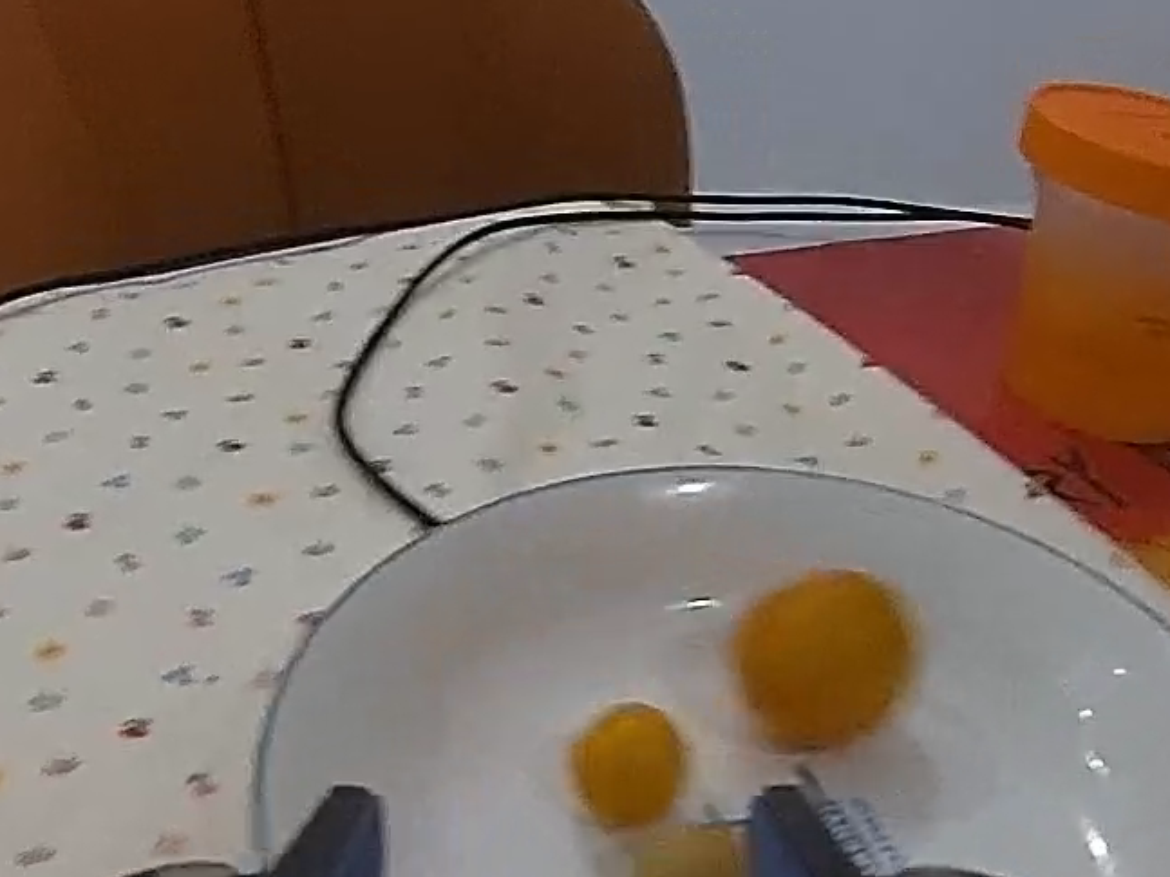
(1) If the small orange fruit at (x=632, y=756) stays put and the orange-lidded jar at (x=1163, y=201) is nudged sideways toward it, is the orange-lidded jar nudged left or right?
Solution: left
(2) If this photo were printed on thin paper and held up to a light, would the orange-lidded jar look to the right or left of the small orange fruit at (x=632, y=756) when seen from the back?
Solution: left
(3) Would the orange-lidded jar need a longer hook than the small orange fruit at (x=632, y=756) to pull it in to the camera?
Solution: yes
